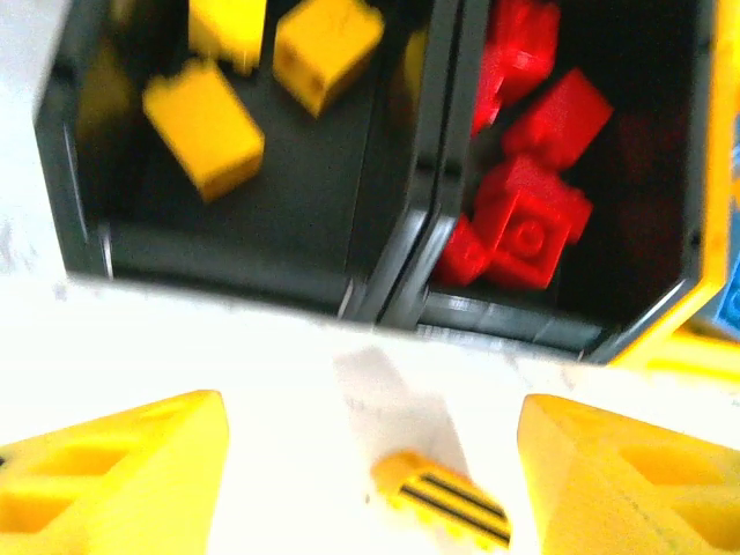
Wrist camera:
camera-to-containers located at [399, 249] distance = 161 mm
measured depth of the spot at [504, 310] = 195 mm
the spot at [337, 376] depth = 219 mm
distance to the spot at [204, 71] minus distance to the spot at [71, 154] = 52 mm
